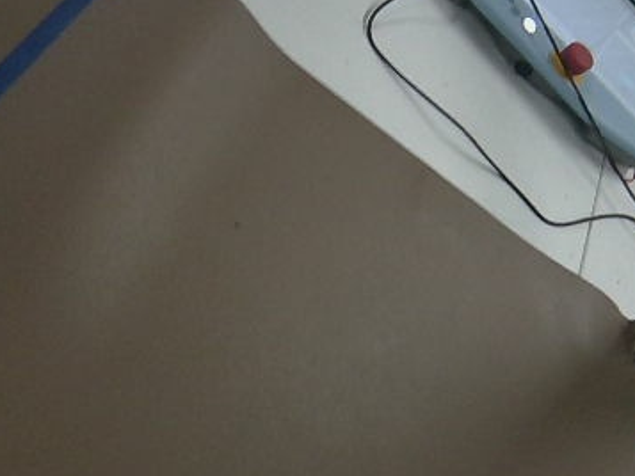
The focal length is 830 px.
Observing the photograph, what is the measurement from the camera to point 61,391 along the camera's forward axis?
312mm

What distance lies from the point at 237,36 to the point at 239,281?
14.0 cm

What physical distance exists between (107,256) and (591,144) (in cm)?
55.7

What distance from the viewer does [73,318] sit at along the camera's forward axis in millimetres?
326

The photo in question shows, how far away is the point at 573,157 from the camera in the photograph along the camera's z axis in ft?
2.463

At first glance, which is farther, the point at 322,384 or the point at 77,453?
the point at 322,384

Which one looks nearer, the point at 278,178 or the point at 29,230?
the point at 29,230

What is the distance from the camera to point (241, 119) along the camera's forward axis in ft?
1.363

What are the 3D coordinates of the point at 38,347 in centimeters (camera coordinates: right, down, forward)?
(-10.6, 4.2, 31.4)

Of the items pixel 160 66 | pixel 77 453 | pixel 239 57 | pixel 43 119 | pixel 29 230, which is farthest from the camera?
pixel 239 57

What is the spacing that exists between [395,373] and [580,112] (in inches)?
16.97

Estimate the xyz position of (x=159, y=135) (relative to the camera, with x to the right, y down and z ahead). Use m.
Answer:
(-0.073, -0.047, 0.385)

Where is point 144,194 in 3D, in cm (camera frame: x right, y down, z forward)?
(-7.6, -1.9, 36.7)

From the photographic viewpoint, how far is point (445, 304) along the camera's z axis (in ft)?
1.433

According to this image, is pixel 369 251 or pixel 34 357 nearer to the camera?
pixel 34 357

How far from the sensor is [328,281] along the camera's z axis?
40.2cm

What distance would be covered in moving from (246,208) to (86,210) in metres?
0.078

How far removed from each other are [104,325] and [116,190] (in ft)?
0.206

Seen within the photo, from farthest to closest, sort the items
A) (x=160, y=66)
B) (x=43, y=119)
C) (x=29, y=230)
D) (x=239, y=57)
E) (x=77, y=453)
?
(x=239, y=57)
(x=160, y=66)
(x=43, y=119)
(x=29, y=230)
(x=77, y=453)

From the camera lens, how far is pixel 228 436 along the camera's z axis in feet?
1.117

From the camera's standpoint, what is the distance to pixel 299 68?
0.453 m

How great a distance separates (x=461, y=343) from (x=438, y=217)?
0.074 meters

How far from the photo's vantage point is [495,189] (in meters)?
0.675
